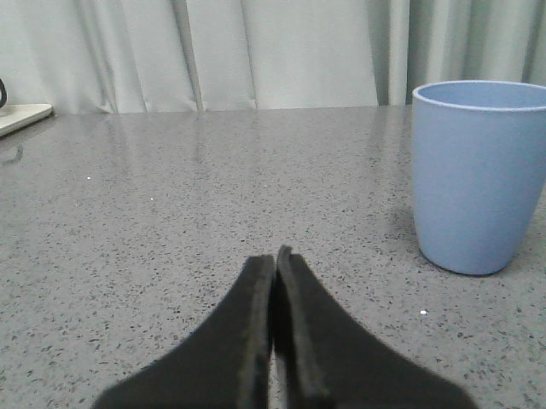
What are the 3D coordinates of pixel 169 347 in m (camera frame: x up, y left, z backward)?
(-0.081, 0.052, -0.211)

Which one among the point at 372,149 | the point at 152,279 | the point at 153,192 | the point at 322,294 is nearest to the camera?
the point at 322,294

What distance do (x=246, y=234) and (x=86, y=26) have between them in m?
0.53

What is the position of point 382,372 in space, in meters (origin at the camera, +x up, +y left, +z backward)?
(-0.029, -0.017, -0.065)

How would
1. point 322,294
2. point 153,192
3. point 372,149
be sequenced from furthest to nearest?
1. point 372,149
2. point 153,192
3. point 322,294

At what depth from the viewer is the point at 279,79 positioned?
0.68 m

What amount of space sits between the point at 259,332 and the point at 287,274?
0.03 m

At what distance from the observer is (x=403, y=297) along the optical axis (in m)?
0.24

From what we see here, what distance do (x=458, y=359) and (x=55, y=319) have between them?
21.2 centimetres

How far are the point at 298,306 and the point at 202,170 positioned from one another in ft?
1.20

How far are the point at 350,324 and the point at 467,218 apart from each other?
0.587 feet

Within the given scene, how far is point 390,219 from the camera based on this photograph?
12.81 inches

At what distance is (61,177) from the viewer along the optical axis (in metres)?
0.44

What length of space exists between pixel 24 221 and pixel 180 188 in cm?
13.1

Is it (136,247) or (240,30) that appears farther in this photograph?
(240,30)

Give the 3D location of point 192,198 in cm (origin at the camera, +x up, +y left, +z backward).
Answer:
(-1.2, 7.3, -37.7)

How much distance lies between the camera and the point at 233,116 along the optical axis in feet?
2.13

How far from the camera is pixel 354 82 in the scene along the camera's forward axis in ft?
2.17

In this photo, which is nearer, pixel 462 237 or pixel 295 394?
pixel 295 394

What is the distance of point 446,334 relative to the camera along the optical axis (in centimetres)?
21.3

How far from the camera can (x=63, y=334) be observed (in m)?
0.23

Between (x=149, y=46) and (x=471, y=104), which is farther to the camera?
(x=149, y=46)

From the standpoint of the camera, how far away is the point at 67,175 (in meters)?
0.44
